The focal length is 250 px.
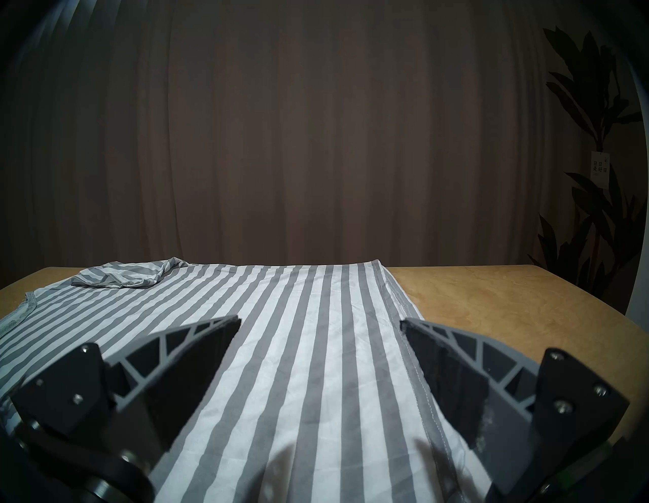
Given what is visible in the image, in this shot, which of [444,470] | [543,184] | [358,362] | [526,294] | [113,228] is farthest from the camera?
[113,228]

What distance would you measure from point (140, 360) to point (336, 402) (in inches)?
6.18

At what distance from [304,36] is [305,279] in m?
0.909

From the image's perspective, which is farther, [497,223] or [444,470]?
[497,223]

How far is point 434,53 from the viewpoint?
0.776 meters

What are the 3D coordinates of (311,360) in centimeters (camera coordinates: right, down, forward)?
(-0.9, 10.4, 22.6)

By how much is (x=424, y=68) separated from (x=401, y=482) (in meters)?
1.089

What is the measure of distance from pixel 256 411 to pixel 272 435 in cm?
2.5

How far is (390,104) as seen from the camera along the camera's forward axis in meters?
0.839

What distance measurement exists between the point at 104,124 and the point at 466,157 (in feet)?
5.032

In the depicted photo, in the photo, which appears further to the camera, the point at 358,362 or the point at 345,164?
the point at 345,164

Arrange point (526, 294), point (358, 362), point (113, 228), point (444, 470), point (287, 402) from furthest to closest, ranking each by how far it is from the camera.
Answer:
point (113, 228), point (526, 294), point (358, 362), point (287, 402), point (444, 470)

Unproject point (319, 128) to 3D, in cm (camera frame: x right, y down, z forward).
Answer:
(-0.4, -44.4, 88.1)

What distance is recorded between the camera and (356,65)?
808 mm

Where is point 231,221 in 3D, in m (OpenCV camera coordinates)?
(-0.372, -0.117, 1.006)

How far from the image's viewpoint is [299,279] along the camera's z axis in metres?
0.397

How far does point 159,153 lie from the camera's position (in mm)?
937

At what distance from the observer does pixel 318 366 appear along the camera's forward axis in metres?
0.218

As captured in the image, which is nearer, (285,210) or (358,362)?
(358,362)

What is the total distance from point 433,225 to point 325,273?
2.313ft

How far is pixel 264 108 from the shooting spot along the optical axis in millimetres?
873

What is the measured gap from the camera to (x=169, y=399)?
63mm

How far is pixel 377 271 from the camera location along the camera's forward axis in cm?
42.8
